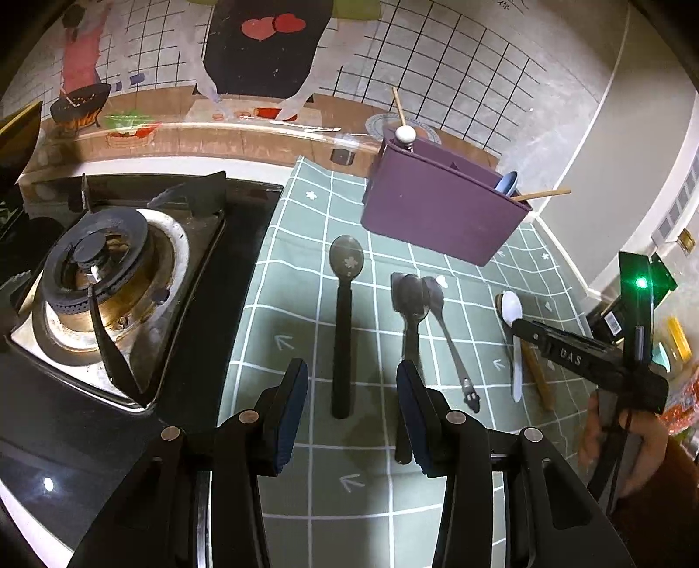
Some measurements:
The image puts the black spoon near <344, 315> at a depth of 22 cm.
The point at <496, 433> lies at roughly 7 cm from the camera.
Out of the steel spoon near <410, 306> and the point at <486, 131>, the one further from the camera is the point at <486, 131>.
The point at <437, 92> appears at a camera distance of 28 cm.
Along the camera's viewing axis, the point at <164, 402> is 13 cm out.
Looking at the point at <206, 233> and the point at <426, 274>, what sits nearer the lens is the point at <206, 233>.
